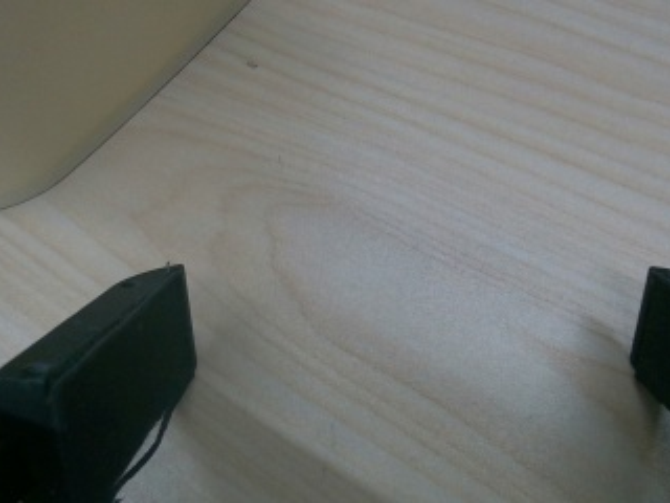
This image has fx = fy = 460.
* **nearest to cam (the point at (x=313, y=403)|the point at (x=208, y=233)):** The point at (x=313, y=403).
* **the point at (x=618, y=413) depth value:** 0.09 metres.
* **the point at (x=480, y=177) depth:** 0.12 metres.
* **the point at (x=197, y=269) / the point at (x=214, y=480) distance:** 0.05 metres.
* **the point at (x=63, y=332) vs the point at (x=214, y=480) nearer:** The point at (x=63, y=332).
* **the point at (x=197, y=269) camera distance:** 0.11 metres.
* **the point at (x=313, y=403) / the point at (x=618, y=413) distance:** 0.06 metres.
